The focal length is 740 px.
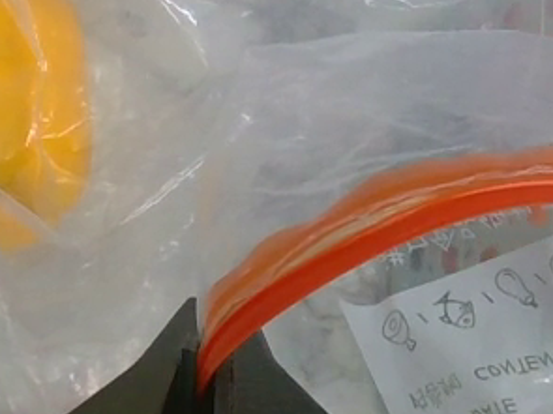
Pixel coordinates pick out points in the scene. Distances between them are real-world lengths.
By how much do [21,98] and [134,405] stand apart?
0.608 ft

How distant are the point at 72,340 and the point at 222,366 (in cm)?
19.4

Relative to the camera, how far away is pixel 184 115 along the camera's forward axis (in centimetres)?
31.4

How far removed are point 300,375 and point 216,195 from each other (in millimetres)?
97

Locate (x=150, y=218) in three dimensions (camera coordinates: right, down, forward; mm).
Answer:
(-51, 5, 298)

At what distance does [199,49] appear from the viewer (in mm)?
320

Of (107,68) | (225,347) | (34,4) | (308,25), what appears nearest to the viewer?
(225,347)

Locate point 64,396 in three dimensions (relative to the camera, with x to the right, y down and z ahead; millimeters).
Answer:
(-82, 73, 278)

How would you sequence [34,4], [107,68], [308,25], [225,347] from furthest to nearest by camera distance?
[308,25] → [107,68] → [34,4] → [225,347]

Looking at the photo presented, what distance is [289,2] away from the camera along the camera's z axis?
35.1 cm

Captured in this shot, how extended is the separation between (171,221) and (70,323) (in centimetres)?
5.8

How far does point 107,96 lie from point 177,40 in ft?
0.138

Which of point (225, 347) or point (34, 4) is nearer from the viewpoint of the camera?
point (225, 347)

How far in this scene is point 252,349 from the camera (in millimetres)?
111

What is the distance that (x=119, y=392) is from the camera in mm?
93

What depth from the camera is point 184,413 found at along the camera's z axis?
3.50 inches

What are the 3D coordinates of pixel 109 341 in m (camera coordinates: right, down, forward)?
(-0.067, 0.054, 0.290)

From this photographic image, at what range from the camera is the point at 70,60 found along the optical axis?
266mm

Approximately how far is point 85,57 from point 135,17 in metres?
0.030

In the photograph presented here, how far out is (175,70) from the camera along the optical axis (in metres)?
0.313

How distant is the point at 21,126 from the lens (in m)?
0.248

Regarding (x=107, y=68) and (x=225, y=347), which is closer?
(x=225, y=347)

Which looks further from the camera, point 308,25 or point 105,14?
point 308,25
